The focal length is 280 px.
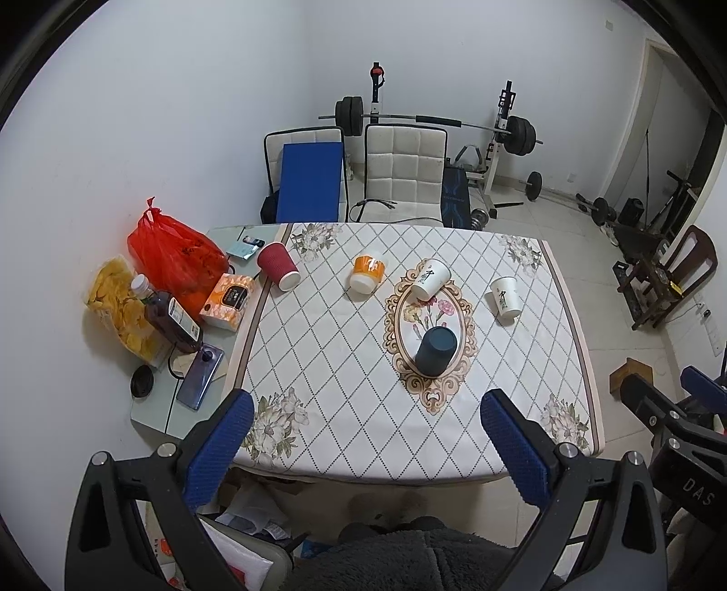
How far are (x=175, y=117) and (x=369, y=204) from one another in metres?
1.001

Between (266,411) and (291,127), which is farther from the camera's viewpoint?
(291,127)

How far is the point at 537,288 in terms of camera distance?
66.4 cm

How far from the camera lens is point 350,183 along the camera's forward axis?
2.156m

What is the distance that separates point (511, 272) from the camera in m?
0.697

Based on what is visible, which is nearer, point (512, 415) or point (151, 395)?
point (512, 415)

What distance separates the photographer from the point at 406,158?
1.191m

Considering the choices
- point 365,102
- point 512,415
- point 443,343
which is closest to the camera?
point 512,415

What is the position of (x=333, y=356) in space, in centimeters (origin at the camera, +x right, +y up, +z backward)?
(-6.7, -9.9, -57.1)

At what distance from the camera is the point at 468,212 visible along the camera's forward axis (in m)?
1.730

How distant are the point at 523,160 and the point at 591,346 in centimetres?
174.3

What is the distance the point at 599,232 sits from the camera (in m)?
1.965

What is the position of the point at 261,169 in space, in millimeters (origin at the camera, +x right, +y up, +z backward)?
(-500, 667, -1157)

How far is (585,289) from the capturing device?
1555 millimetres

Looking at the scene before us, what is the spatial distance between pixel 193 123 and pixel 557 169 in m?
2.864

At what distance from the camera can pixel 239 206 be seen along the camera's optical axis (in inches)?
40.43

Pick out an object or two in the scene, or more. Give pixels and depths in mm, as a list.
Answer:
- phone [200,378]: 533 mm
- tissue box [227,300]: 595 mm
- barbell rack [502,113]: 1492 mm
- red bag [175,255]: 540 mm
- red cup [278,272]: 630 mm
- bottle [171,318]: 470 mm

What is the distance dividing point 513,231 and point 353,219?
1332mm
